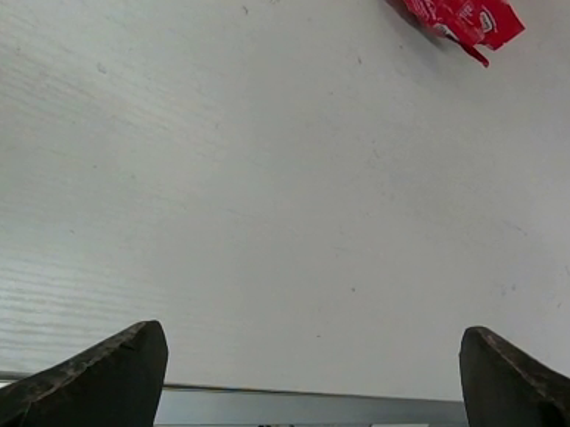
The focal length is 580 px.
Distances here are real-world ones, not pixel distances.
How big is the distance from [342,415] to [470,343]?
10.65 inches

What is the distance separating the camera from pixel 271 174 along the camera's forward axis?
31.6 centimetres

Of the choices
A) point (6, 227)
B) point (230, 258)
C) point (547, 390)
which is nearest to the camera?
point (547, 390)

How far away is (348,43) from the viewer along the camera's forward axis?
339 mm

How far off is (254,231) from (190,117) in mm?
69

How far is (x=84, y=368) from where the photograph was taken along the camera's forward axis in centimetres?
10.8

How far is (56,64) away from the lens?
0.801 ft

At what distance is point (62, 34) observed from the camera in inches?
9.62

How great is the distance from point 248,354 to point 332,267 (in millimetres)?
75

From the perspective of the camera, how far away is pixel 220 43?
28.8 centimetres

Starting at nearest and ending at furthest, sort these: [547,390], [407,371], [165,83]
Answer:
[547,390] < [165,83] < [407,371]

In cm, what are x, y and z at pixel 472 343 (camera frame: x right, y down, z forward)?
(4.4, 3.1, 13.1)

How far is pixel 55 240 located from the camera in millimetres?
251

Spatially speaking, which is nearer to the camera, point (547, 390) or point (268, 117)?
point (547, 390)

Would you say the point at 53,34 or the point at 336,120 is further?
the point at 336,120

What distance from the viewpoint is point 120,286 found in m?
0.270

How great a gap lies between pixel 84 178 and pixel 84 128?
0.021 meters

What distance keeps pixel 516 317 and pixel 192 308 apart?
0.334m

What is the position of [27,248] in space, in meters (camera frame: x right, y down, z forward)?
(-0.105, 0.015, 0.244)

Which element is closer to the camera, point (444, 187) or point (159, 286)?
point (159, 286)

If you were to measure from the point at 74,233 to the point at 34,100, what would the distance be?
56 millimetres

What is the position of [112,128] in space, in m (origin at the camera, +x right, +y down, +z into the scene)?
(-0.074, -0.036, 0.261)

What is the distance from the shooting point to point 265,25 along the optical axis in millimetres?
303
